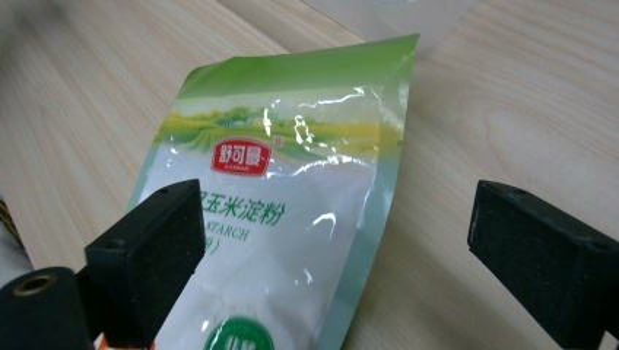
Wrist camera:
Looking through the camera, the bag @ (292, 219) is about 13.6 centimetres away.
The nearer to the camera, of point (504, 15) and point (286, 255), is point (286, 255).
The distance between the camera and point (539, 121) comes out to 14.1 centimetres.
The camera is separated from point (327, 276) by 12.5 centimetres.
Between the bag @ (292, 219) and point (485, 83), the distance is 11.3 centimetres.
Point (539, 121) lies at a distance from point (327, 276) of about 11.6 centimetres.
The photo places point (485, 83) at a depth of 15.3 centimetres.
